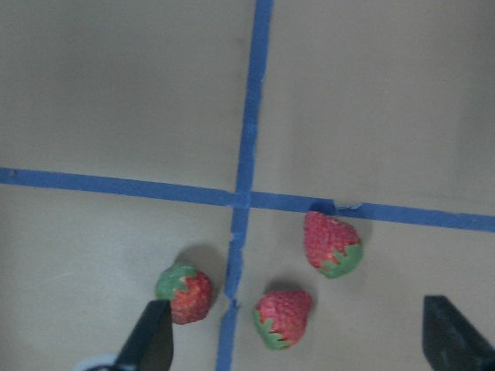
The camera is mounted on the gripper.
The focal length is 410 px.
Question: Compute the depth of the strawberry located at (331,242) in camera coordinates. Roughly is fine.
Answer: 22 centimeters

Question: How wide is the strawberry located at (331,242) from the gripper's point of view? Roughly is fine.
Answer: 3 centimeters

